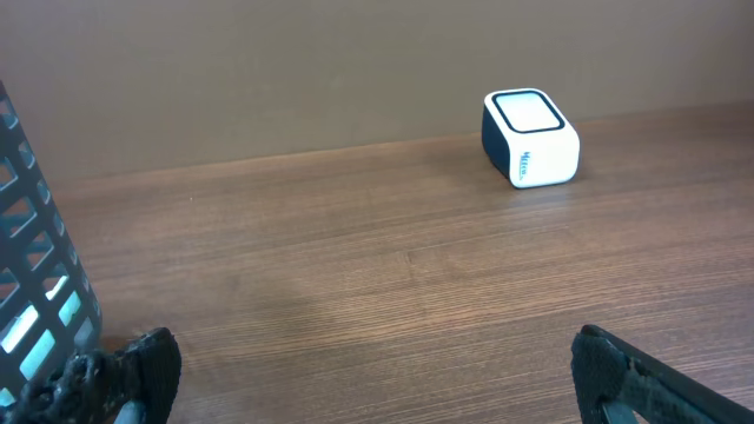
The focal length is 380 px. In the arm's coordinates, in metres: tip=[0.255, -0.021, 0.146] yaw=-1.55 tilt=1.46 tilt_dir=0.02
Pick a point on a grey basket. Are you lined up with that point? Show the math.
Grey basket: at (51, 316)
Going straight down, the gripper lands: below the image
Offset right in the image ~ -0.189 m
Offset up in the image ~ 0.087 m
Image right, in the arm's axes = (cos(yaw), sin(yaw)) = (cos(-1.55), sin(-1.55)) = (0.021, -1.000)
Image up, in the arm's axes = (-sin(yaw), cos(yaw)) = (1.000, 0.021)
Move = offset right * image right + offset up * image up = -0.189 * (0.021, -1.000) + 0.087 * (1.000, 0.021) = (0.083, 0.191) m
Goal = tip + move = (0.255, -0.021) + (0.083, 0.191) = (0.338, 0.170) m
Distance to move = sqrt(0.083**2 + 0.191**2) = 0.208 m
Lined up (within 0.02 m)? 0.208 >= 0.02, so no
